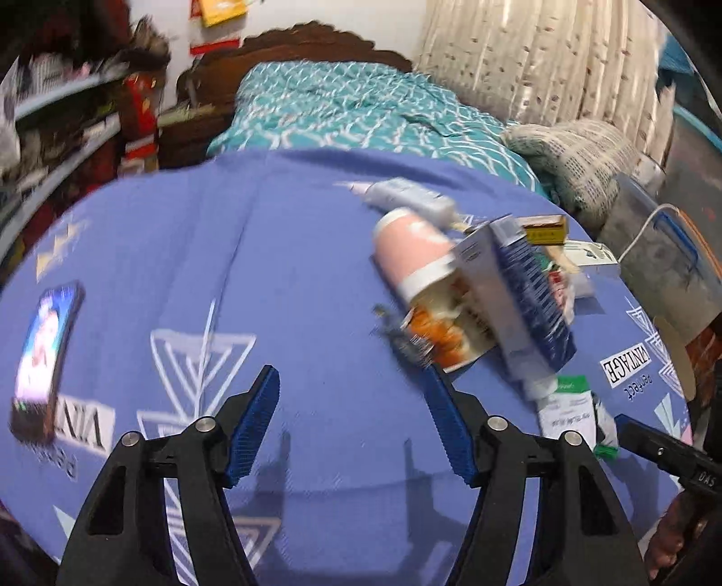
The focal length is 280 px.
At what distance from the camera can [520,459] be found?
0.057 metres

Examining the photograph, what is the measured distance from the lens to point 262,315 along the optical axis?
207 millimetres

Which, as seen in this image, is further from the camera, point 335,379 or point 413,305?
point 413,305

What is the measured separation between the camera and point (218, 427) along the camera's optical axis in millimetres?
70

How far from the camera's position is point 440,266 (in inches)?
8.20

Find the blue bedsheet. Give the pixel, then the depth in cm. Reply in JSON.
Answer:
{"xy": [270, 270], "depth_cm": 24.1}

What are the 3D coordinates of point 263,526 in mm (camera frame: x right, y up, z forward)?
(-50, -124, 110)

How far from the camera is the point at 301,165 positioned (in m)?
0.422

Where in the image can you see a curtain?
(541, 59)

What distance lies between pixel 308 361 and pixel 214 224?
0.207 meters

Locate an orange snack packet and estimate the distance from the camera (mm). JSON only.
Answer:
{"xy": [442, 338], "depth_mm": 184}

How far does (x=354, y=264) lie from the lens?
26.1 cm

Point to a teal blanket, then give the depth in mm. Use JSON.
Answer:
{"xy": [339, 112], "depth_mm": 892}

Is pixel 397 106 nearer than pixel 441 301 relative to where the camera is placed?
No

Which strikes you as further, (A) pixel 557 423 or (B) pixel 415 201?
(B) pixel 415 201

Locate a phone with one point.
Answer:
(43,355)

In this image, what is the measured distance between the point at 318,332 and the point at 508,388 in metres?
0.156

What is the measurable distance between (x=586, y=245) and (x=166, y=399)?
444mm

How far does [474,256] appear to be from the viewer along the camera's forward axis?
0.592 feet

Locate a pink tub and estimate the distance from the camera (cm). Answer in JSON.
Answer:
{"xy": [410, 252], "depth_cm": 22.0}

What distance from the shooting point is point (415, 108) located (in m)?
0.985

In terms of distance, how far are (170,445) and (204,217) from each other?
30.0cm

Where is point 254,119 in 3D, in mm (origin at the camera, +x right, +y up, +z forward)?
(-298, 543, 653)
